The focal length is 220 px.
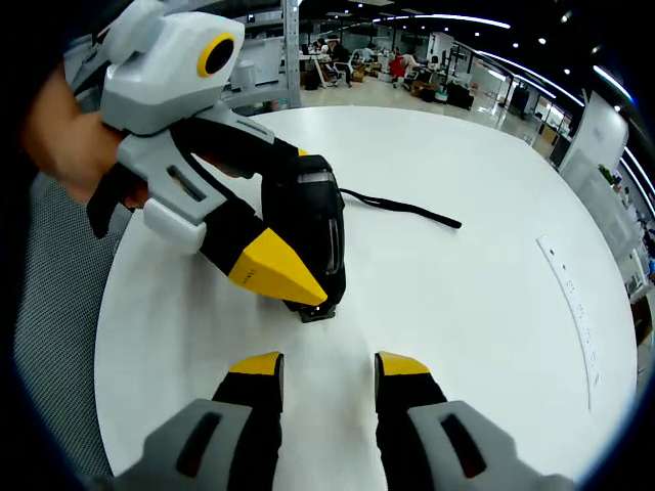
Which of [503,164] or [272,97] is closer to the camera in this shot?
[503,164]

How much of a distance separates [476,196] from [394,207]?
141 millimetres

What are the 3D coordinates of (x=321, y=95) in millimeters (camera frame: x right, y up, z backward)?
(-153, 2656, -2939)

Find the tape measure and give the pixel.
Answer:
(306, 231)

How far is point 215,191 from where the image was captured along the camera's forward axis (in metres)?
0.088

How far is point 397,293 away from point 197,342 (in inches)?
6.38

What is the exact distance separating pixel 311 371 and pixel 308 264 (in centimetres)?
7.3

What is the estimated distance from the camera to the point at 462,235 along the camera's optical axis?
0.654 ft

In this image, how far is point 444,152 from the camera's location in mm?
311

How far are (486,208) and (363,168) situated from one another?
0.176 m

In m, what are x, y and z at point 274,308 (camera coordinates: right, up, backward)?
(-0.042, -0.041, -0.153)

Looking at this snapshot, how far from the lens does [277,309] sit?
153mm

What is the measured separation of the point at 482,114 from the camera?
3.155 m

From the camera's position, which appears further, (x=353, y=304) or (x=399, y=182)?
(x=399, y=182)

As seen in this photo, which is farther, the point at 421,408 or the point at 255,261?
the point at 255,261

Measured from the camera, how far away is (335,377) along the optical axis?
126mm

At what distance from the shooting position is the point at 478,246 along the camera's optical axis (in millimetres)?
192

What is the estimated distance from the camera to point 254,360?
0.091m
